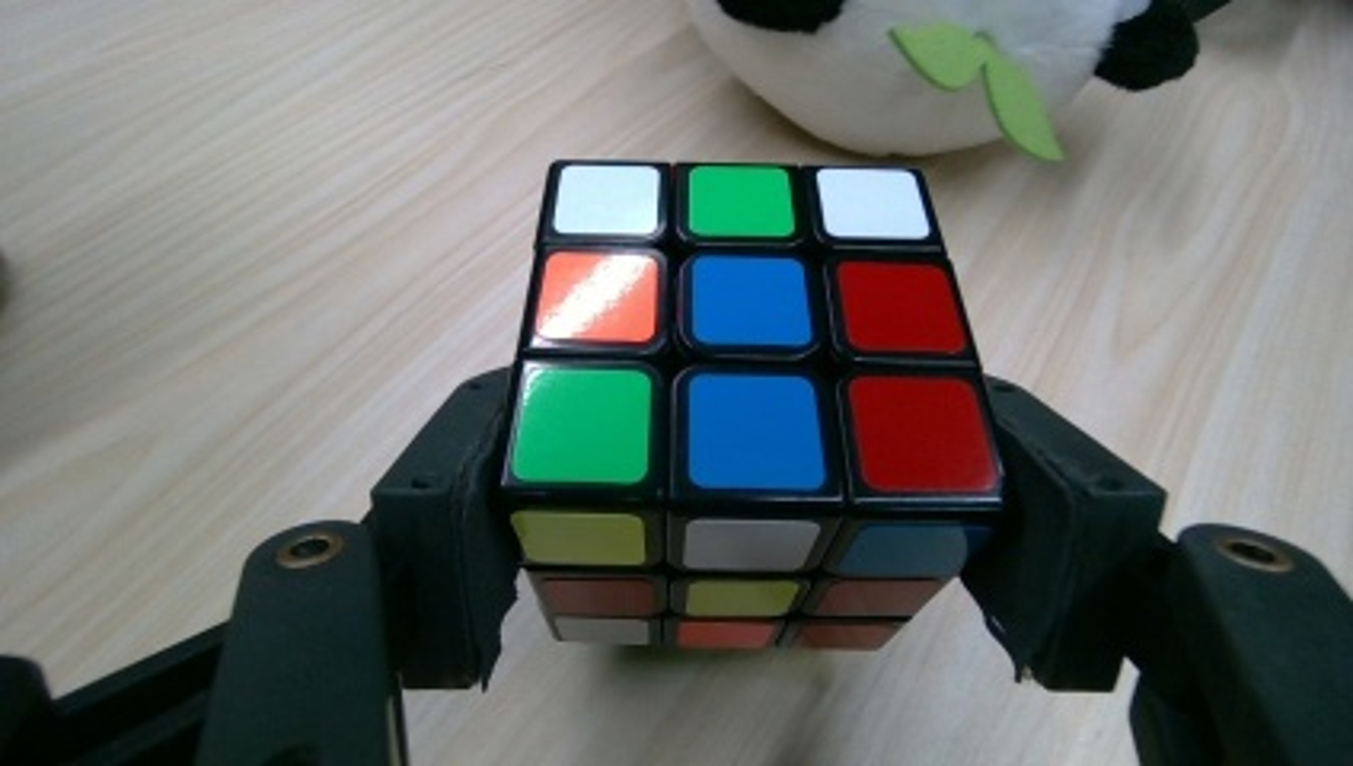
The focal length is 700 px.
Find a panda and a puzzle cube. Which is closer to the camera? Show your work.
Panda: at (808, 52), depth ~ 18.7 cm
Puzzle cube: at (748, 493), depth ~ 6.9 cm
Compare the depths: 6.9 < 18.7
Closer: puzzle cube
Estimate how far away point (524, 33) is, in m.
0.28
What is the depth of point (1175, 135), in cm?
23.8
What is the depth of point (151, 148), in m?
0.23
